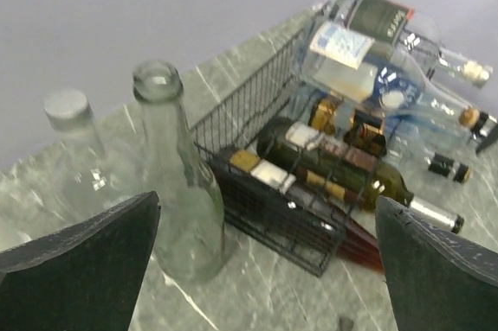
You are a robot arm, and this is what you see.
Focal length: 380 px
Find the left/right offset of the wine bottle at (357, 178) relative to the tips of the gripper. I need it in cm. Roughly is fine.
10 cm right
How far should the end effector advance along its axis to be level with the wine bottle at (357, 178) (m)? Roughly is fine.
~0.21 m
